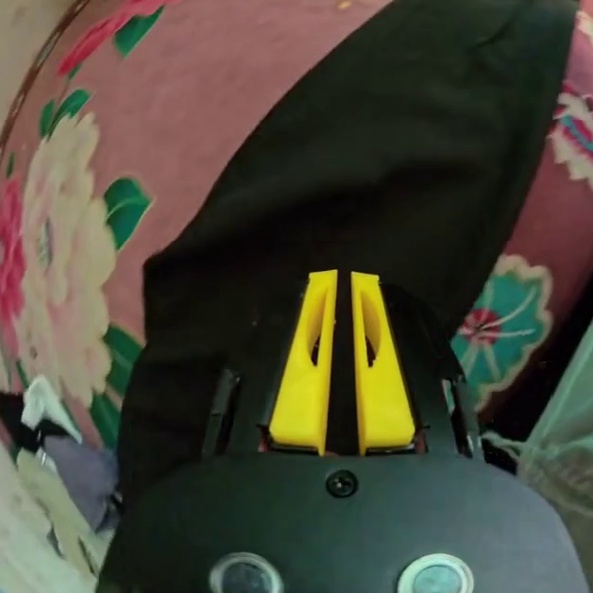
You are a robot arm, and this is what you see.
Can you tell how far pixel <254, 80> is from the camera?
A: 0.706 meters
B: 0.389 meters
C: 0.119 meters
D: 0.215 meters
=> D
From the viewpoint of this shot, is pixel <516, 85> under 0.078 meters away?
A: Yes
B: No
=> B
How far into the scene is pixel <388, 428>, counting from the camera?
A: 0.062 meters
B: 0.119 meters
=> A
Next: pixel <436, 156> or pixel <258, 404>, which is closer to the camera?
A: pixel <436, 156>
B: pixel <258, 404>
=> B
